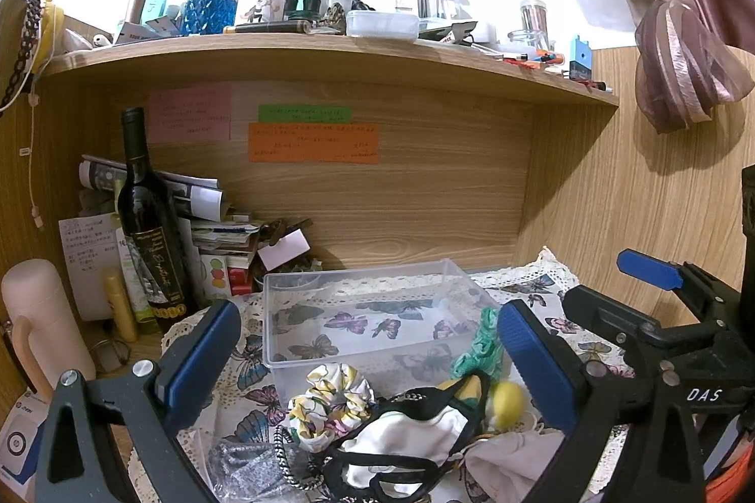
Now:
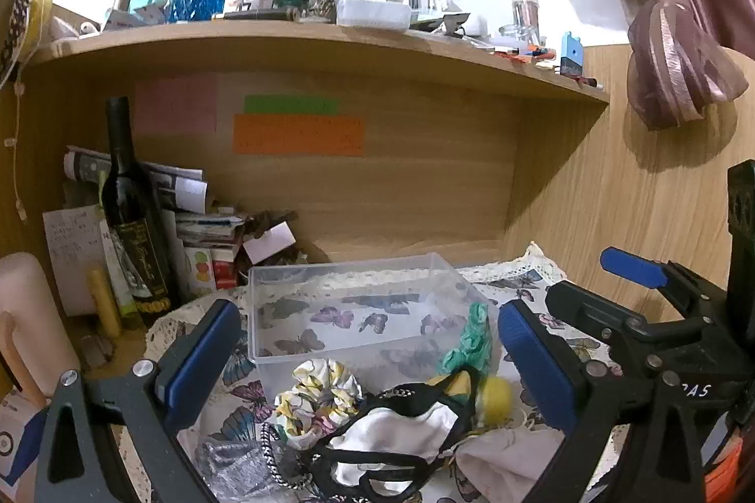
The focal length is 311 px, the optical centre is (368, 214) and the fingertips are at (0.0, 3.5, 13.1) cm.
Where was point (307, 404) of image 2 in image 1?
[320, 408]
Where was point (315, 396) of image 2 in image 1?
[328, 399]
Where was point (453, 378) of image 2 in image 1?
[464, 383]
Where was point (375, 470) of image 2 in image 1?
[386, 473]
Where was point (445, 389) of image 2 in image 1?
[456, 393]
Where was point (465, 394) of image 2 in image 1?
[476, 398]
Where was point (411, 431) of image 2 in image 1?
[422, 435]
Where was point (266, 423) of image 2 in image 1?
[280, 426]
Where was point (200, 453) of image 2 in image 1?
[213, 454]
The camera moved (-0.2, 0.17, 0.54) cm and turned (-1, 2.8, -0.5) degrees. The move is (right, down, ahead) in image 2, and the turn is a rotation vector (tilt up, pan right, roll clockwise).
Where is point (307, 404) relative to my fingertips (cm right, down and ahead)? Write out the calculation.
Same point in image 1: (320, 408)
Lens distortion: too large to triangulate
Depth by eye: about 20.4 cm
Right of the camera: about -4.7 cm
Down from the camera: about 14.7 cm
Offset = (right, down, depth) - fingertips = (-4.7, 14.7, 20.4) - (0.0, 3.5, 13.1) = (-4.7, 11.2, 7.3) cm
Between the fingers? no
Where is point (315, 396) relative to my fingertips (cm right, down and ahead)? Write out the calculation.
Same point in image 1: (328, 399)
Lens distortion: too large to triangulate
Depth by eye: about 21.4 cm
Right of the camera: about -4.2 cm
Down from the camera: about 14.4 cm
Offset = (right, down, depth) - fingertips = (-4.2, 14.4, 21.4) - (0.0, 3.5, 13.1) = (-4.2, 10.9, 8.3) cm
Between the fingers? no
